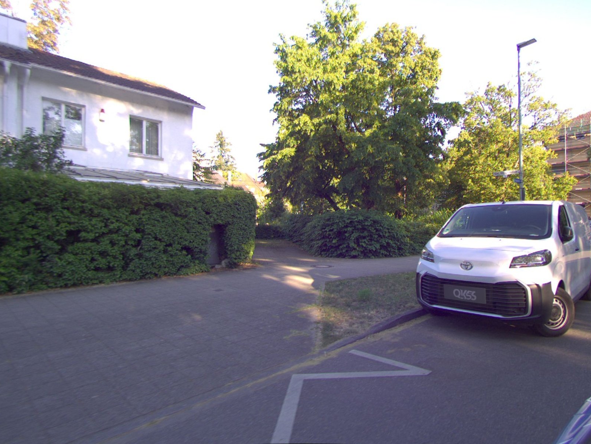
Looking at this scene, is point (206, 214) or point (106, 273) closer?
point (106, 273)

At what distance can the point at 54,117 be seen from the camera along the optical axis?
1280cm

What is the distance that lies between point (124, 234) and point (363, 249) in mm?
9472

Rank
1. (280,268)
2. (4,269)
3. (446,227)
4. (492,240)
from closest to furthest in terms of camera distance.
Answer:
(492,240) → (446,227) → (4,269) → (280,268)

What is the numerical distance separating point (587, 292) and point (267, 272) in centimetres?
726

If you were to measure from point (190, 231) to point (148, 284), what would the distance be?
192 cm

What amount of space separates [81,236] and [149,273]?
177cm

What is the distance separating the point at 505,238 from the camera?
5081 millimetres

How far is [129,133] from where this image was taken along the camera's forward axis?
48.5 ft

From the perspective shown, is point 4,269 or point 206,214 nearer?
point 4,269

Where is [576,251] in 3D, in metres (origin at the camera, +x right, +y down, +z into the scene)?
(4.29, 0.43, 5.50)

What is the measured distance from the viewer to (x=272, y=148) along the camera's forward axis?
86.6 ft

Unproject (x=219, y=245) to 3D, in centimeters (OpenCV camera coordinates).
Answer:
(-233, 70, 1132)

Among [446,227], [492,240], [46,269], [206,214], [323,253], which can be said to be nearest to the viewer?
[492,240]

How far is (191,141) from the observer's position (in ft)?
52.8

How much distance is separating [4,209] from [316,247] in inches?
465

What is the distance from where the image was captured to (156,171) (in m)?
14.0

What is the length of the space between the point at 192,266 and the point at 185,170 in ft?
23.0

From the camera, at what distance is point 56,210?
789 centimetres

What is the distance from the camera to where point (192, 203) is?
10025mm

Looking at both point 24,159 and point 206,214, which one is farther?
point 206,214

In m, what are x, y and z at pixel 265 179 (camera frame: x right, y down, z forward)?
(-2.28, -3.06, 27.70)

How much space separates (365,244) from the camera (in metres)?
15.2
